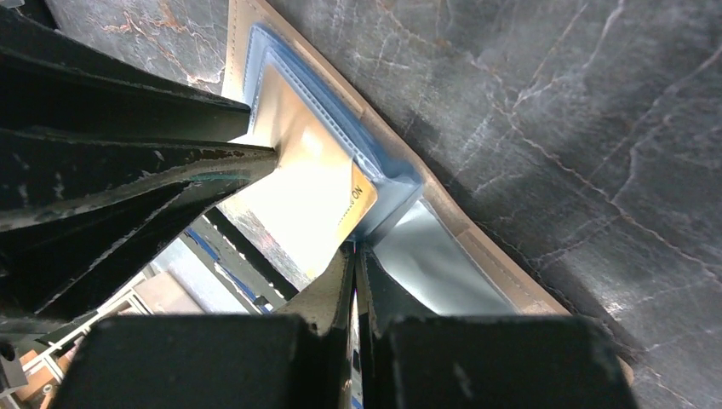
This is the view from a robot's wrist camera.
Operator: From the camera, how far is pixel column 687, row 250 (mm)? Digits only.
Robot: 71
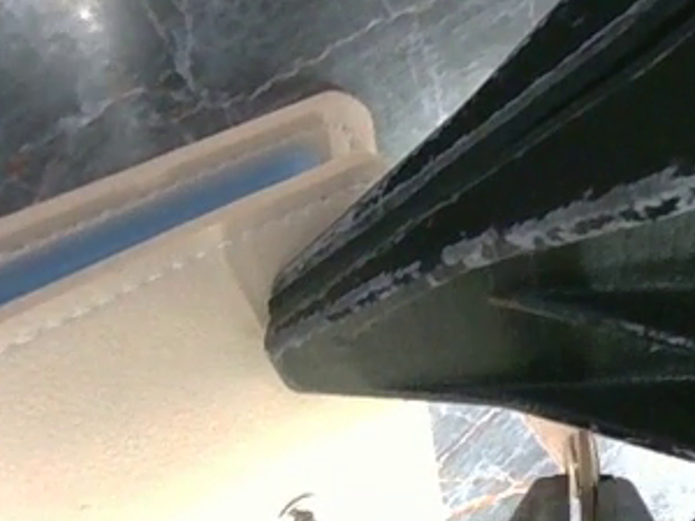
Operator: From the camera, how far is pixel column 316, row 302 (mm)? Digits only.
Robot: 118
